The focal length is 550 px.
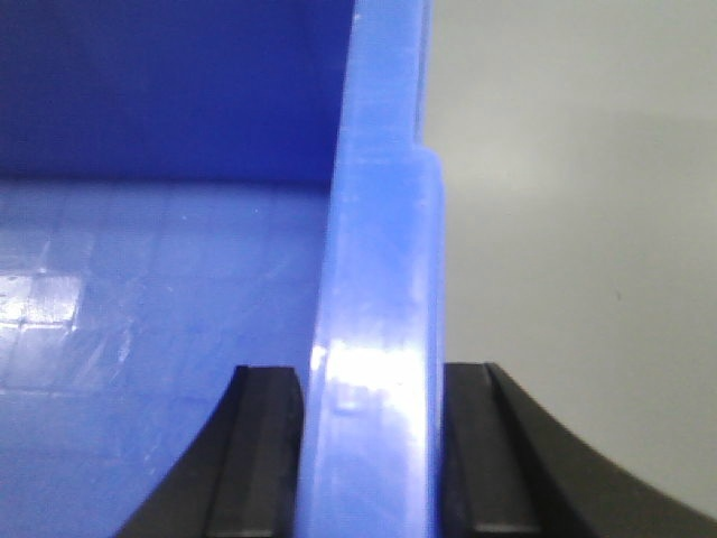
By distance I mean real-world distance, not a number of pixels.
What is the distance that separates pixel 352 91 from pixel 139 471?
215 mm

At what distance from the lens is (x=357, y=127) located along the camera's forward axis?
113mm

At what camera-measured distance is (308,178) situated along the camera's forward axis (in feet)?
0.996

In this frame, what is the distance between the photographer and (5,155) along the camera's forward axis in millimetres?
295

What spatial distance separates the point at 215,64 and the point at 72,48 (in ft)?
0.188

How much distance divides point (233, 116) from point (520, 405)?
193mm

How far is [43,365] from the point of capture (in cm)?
27.6

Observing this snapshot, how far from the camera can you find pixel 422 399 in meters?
0.086

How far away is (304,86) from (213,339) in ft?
0.417

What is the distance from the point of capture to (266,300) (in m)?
0.281

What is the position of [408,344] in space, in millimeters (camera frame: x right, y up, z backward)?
(8, -15, -90)

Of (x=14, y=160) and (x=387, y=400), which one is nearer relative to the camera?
(x=387, y=400)

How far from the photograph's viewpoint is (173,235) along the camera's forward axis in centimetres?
29.4

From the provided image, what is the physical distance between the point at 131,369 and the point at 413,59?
0.733 feet

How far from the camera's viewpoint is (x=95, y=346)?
0.277 m

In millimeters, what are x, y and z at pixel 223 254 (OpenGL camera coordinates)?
(-70, -2, -289)

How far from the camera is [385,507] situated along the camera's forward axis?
0.255 feet

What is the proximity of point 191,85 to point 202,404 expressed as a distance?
0.142 m

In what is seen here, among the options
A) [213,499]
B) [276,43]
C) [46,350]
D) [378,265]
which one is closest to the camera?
[213,499]

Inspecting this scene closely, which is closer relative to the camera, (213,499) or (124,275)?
(213,499)

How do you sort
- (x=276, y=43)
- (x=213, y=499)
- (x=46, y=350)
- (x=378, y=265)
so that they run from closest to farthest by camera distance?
(x=213, y=499) < (x=378, y=265) < (x=276, y=43) < (x=46, y=350)

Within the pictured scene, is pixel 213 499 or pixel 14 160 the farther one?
pixel 14 160

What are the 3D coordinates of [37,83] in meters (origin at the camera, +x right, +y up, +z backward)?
(-0.137, 0.072, -0.239)
